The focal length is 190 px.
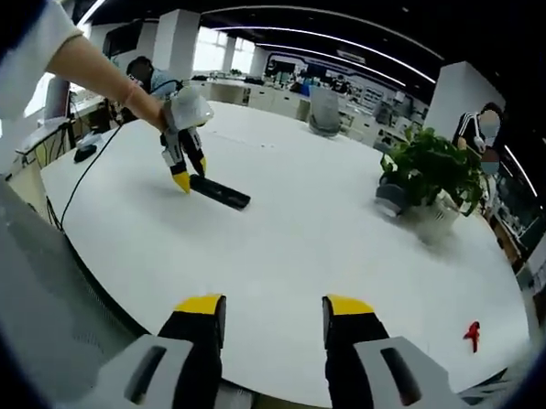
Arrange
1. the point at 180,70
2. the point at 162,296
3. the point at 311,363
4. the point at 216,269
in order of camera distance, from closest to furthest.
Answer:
the point at 311,363, the point at 162,296, the point at 216,269, the point at 180,70

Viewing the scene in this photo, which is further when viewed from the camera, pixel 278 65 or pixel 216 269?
pixel 278 65

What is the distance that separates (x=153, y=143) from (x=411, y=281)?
82.8 cm

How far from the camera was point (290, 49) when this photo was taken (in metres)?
3.942

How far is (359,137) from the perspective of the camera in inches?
90.15

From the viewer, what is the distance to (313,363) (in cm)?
17.4

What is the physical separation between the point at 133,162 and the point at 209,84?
9.831ft

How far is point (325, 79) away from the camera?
13.550 ft

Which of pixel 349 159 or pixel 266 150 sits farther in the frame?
pixel 349 159

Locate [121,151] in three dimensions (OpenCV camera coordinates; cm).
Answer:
(-50.6, -18.2, 47.9)

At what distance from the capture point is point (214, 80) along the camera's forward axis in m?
2.833

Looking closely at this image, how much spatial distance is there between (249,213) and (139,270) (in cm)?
22.6

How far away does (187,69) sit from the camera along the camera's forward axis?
9.644 ft

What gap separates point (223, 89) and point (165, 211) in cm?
317.3

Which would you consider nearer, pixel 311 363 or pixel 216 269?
pixel 311 363

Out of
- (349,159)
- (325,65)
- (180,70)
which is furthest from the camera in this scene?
(325,65)

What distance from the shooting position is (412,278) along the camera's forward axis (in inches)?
11.90

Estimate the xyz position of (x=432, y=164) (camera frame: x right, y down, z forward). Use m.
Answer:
(0.428, -0.112, 0.377)

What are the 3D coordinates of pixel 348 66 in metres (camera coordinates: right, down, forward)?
(1.935, -3.601, 3.753)

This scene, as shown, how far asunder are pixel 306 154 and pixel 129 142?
0.656 metres

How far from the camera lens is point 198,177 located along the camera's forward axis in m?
0.408

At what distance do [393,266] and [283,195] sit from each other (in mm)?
289

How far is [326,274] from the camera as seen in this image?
0.291 metres
